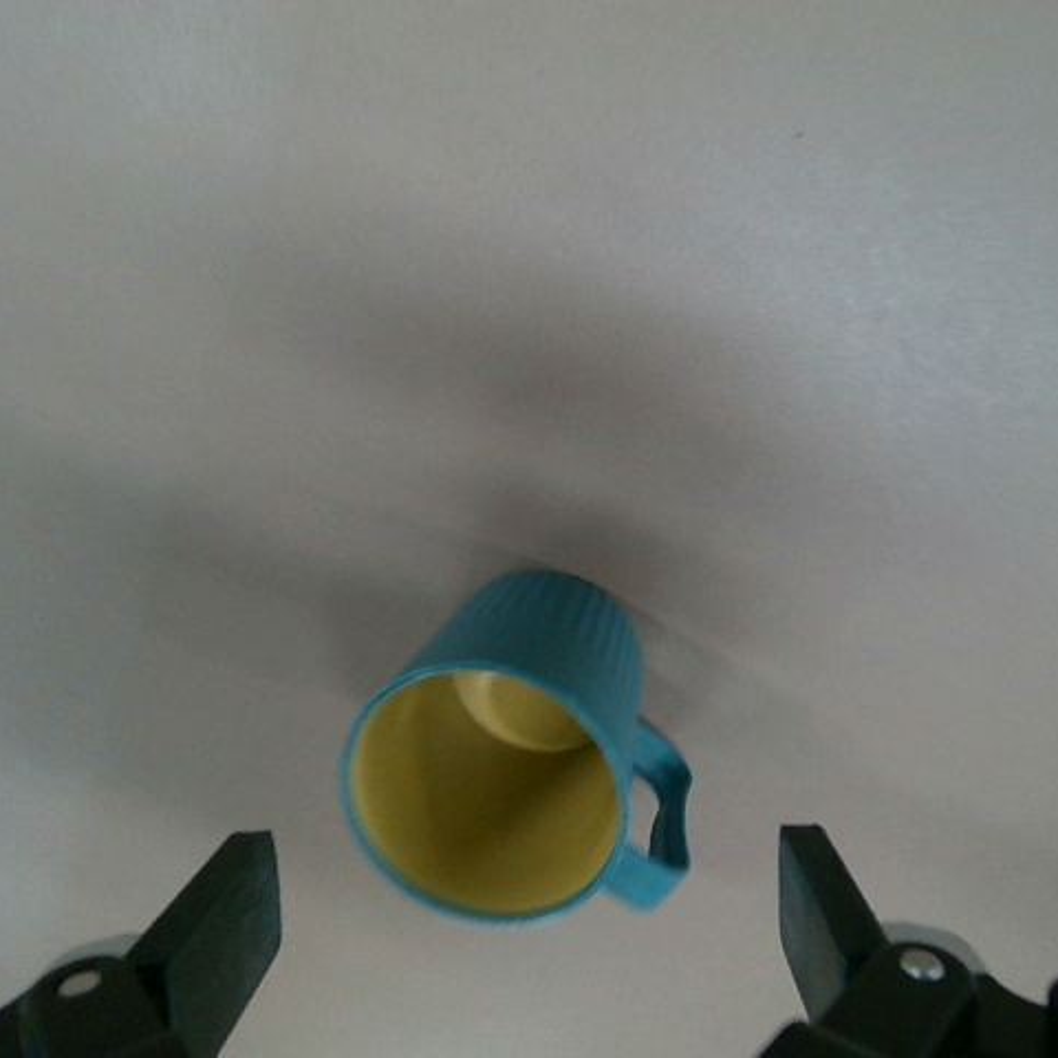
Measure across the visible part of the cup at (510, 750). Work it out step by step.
Physical size ~ 11.4 cm
Edges: (491, 583), (531, 920)
Size in pixels = sqrt((531 - 491)**2 + (920 - 583)**2) = 339 px
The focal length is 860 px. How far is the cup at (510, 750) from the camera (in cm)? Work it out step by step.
Distance from the camera = focal length * physical size / size in pixels = 860 * 11.4 / 339 = 28.9 cm
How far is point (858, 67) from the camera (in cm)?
26.6
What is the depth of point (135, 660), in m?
0.36
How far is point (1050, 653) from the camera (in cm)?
30.2
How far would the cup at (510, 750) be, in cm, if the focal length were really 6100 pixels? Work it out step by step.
Distance from the camera = focal length * physical size / size in pixels = 6100 * 11.4 / 339 = 205.1 cm
